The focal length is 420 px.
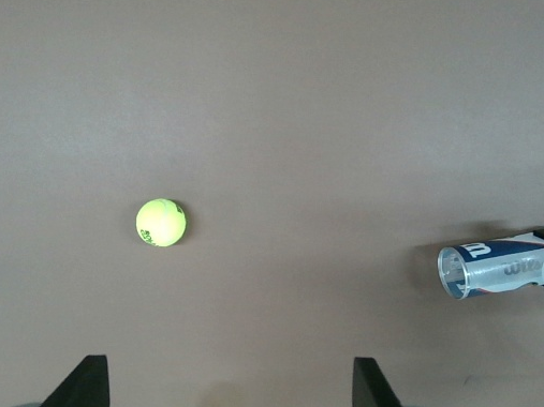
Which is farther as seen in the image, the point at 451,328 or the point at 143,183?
the point at 451,328

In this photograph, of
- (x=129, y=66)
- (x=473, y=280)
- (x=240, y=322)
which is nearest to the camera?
(x=473, y=280)

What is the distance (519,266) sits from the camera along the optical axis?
545 millimetres

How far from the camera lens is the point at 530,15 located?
0.62 metres

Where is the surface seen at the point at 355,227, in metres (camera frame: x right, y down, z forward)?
(0.125, 0.037, 0.630)

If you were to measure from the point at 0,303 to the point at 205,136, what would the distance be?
1.327 feet

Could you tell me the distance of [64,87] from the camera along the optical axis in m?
0.59

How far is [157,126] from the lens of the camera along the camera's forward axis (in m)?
0.60

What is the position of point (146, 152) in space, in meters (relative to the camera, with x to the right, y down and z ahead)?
(-0.184, -0.074, 0.604)

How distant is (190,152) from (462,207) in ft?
1.37

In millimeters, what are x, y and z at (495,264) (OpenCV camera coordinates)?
(289, 79, 544)

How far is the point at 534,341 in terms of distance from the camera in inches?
26.11

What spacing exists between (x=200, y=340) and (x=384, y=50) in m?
0.51

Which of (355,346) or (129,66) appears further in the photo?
(355,346)

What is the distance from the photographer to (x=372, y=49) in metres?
0.61

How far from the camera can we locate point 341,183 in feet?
2.05

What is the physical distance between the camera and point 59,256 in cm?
60.9

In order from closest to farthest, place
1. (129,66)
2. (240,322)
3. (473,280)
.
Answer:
(473,280), (129,66), (240,322)

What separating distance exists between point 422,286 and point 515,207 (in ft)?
0.61

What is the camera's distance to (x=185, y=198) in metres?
0.61

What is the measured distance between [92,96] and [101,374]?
53.9 cm

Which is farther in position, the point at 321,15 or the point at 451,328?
the point at 451,328

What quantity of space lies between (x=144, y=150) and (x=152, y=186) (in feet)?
0.18
